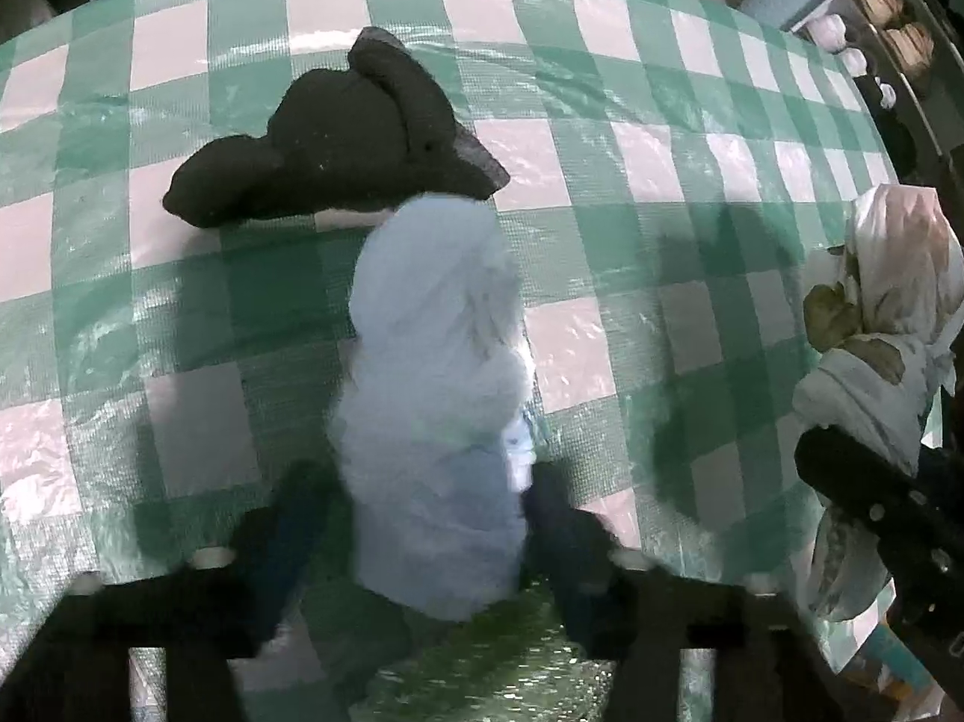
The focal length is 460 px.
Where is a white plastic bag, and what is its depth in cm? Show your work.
Position in the image: (437, 387)
Edge pixels: (336, 405), (521, 408)
Apparent size = sqrt((521 - 336)**2 + (408 - 405)**2) = 185 px
Actual size ~ 4.0 cm
Depth = focal length * actual size / apparent size = 460 * 4.0 / 185 = 9.9 cm
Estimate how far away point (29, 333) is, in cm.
10.5
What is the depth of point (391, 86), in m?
0.10
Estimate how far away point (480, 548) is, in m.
0.10
